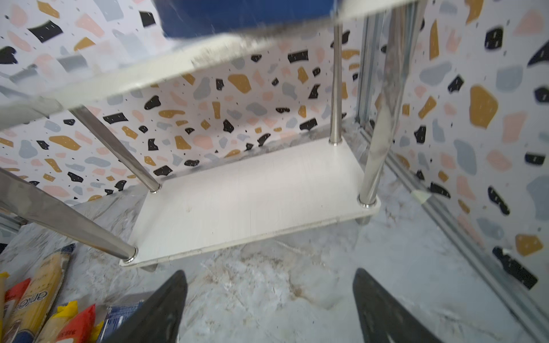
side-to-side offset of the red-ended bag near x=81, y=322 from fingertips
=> left by 31 centimeters
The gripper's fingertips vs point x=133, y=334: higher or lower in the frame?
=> higher
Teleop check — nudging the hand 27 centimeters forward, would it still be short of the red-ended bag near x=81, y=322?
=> no
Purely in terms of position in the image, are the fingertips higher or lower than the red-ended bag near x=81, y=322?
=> higher
